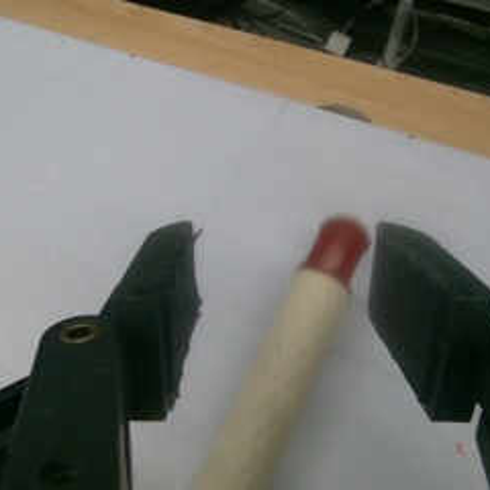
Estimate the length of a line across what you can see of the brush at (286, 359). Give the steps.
Actual span ≈ 2.3 cm
Endpoints: (260, 347), (318, 374)
Apparent span = √((318 − 260)² + (374 − 347)²) = 64 px
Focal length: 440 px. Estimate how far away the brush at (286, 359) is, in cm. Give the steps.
Distance = focal length × actual span ÷ apparent span = 440 × 2.3 ÷ 64 = 15.8 cm
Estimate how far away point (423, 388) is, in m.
0.08
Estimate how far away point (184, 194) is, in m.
0.23
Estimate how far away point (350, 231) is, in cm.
19.8
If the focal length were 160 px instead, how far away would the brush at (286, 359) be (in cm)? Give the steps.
Distance = focal length × actual span ÷ apparent span = 160 × 2.3 ÷ 64 = 5.8 cm
